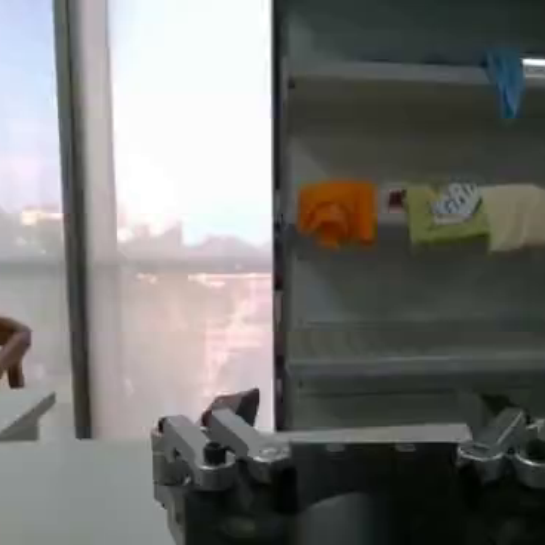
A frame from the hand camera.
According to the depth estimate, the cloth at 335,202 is 112.9cm from the camera.
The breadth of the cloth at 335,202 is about 17.9cm.
